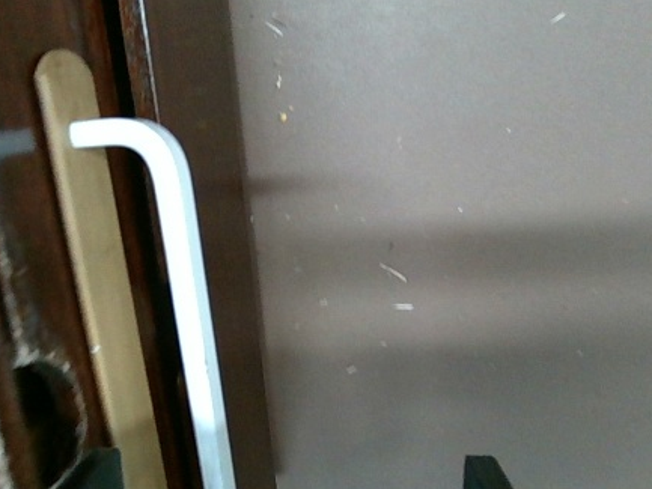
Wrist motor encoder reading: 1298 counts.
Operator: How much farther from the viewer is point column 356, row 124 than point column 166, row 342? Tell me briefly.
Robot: The gap is 9.5 centimetres.
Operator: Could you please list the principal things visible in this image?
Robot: A white bent handle, a pale tan strip, dark brown wood, a grey surface with small scraps, and dark gripper tips are visible.
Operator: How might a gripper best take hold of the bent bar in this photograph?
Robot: Close around its long straight section.
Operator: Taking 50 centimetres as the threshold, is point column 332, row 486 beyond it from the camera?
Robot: No.
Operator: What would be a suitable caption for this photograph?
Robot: White handle beside a littered grey surface
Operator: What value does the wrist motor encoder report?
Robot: 1298 counts
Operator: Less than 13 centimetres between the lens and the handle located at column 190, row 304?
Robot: No.
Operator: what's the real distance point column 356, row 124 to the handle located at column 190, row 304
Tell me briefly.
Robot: That's roughly 17.0 centimetres.
